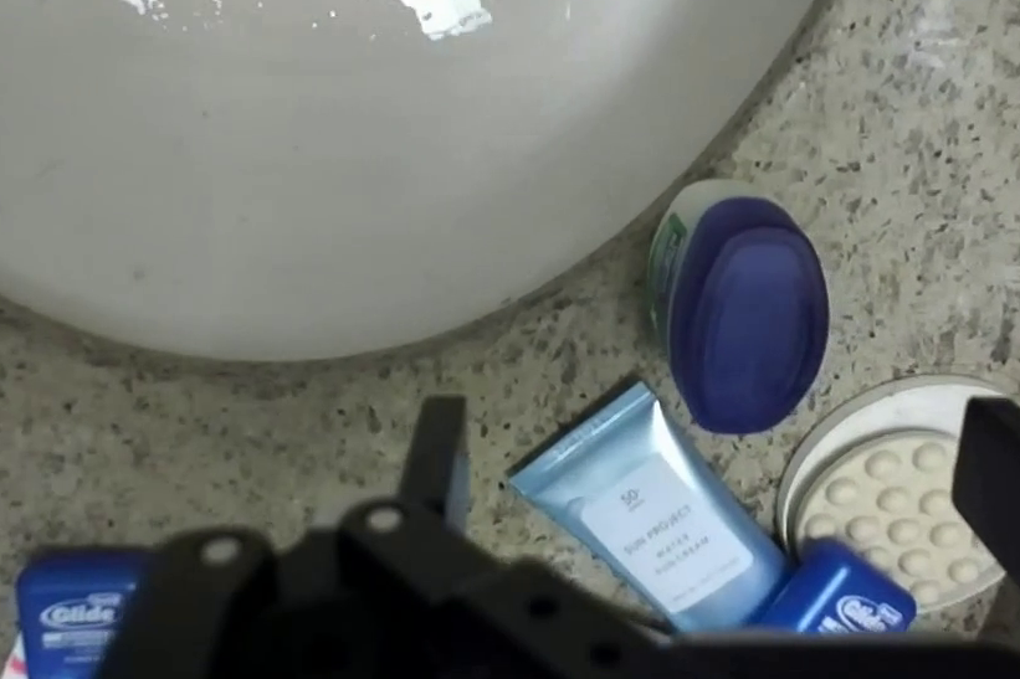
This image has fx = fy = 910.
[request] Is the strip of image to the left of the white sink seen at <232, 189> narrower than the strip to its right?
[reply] yes
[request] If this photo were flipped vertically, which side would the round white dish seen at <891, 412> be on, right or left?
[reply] right
